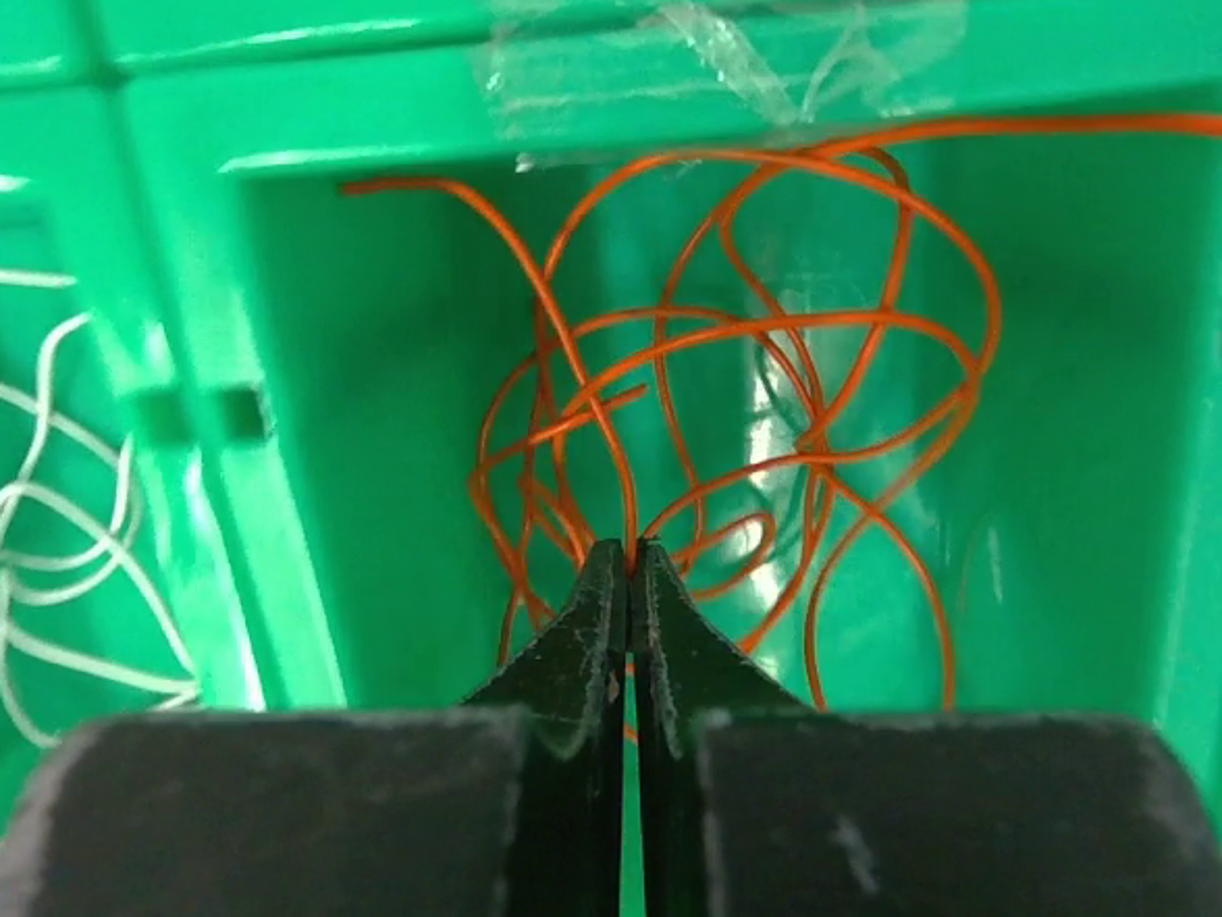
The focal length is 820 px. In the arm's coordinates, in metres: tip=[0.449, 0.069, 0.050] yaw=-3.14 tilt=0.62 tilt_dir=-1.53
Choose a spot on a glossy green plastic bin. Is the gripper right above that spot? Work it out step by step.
Glossy green plastic bin: at (1112, 537)
Going straight down, the gripper lands at: (631, 518)
Error right in the image ≈ 0.066 m
Error up in the image ≈ 0.018 m (as if seen from straight overhead; perspective puts the point's pixel below the landing spot)
Image right, in the arm's axes = (cos(yaw), sin(yaw)) = (cos(-3.14), sin(-3.14)) = (-1.000, -0.002)
Image up, in the arm's axes = (-sin(yaw), cos(yaw)) = (0.002, -1.000)
Move = error right · image right + error up · image up = 0.066 · (-1.000, -0.002) + 0.018 · (0.002, -1.000) = (-0.066, -0.018) m
Target = tip + move = (0.449, 0.069) + (-0.066, -0.018) = (0.383, 0.051) m
Length of the move = √((-0.066)² + (-0.018)²) = 0.068 m
Lined up (within 0.02 m)? 0.068 ≥ 0.02, so no
